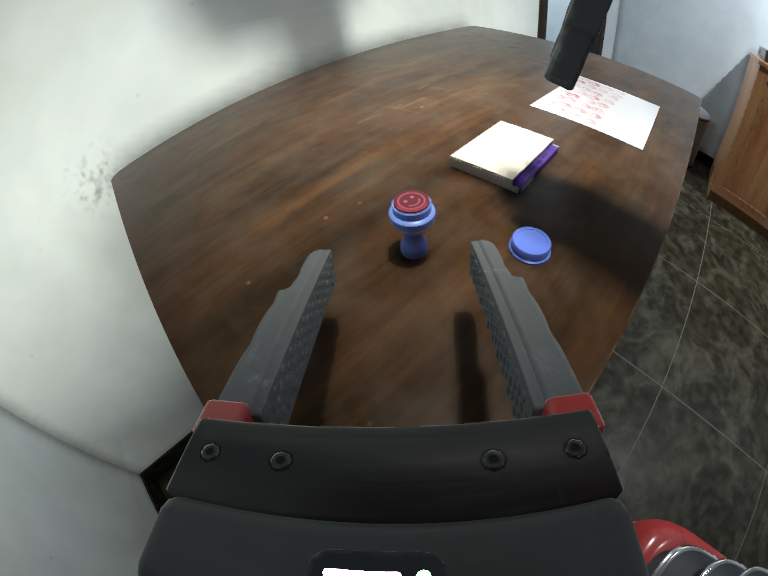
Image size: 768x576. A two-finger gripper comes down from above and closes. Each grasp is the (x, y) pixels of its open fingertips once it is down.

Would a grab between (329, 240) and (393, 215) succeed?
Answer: No

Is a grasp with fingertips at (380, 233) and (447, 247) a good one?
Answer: Yes

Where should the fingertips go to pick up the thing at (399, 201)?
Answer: [[363, 240], [464, 238]]

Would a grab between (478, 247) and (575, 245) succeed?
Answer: Yes

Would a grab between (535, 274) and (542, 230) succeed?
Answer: Yes

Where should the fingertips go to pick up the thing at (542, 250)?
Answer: [[495, 238], [564, 259]]

